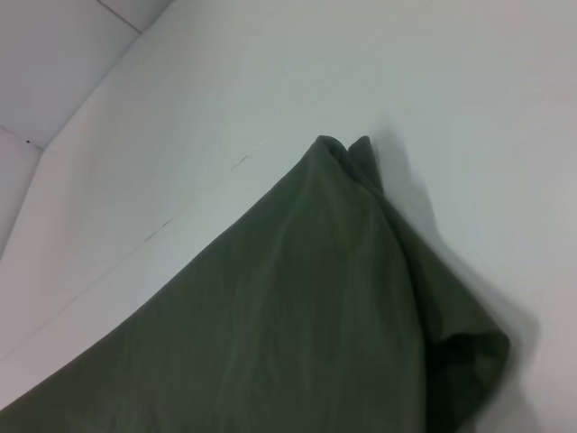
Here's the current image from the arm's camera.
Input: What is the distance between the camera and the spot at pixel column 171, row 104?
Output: Looks like 711 millimetres.
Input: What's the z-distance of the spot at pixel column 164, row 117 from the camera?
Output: It's 707 millimetres away.
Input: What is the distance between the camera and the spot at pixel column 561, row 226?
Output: About 233 millimetres from the camera.
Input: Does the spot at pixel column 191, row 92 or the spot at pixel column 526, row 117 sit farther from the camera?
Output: Farther: the spot at pixel column 191, row 92
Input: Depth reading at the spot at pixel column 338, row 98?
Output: Close to 410 millimetres.
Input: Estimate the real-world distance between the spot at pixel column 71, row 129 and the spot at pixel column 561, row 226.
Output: Around 1063 millimetres, point to point.
